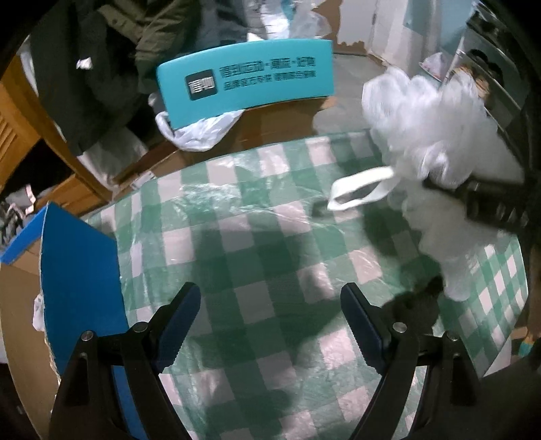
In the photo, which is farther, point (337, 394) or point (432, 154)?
point (337, 394)

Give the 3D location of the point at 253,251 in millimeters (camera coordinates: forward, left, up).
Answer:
(195, 15, -22)

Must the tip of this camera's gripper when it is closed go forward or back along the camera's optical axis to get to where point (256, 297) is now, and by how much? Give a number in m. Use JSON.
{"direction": "forward", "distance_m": 0.049}

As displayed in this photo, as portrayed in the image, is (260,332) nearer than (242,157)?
Yes

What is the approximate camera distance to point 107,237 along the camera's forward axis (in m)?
0.185

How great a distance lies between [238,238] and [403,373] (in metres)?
0.175

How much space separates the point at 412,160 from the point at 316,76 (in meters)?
0.342

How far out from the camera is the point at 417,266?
19.3 centimetres

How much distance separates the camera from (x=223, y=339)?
160 millimetres

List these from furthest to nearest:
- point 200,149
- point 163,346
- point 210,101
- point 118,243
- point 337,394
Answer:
point 200,149, point 210,101, point 118,243, point 337,394, point 163,346

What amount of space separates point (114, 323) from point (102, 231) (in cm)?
12.3

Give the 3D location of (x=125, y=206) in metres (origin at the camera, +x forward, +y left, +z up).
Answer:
(0.209, 0.177, 0.027)

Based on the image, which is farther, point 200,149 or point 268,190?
point 200,149

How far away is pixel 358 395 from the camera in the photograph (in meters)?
0.139

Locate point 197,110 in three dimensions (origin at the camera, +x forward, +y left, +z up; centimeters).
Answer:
(31.7, 13.0, 21.3)

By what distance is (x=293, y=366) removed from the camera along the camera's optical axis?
156 millimetres

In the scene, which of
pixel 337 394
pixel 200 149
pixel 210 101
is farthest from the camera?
pixel 200 149

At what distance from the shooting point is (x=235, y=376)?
147 millimetres

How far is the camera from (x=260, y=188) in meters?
0.214

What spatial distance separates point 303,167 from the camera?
0.222 m

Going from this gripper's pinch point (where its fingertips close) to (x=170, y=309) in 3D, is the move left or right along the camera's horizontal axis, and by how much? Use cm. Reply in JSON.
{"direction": "left", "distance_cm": 4.5}

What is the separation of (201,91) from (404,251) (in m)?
0.394

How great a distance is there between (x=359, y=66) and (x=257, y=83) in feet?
4.218

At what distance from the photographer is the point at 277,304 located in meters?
0.179

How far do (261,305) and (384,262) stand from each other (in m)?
0.136

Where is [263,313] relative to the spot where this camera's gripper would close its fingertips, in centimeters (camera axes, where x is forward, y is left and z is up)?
(4.4, 0.5, -4.1)

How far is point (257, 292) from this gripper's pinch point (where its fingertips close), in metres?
0.057
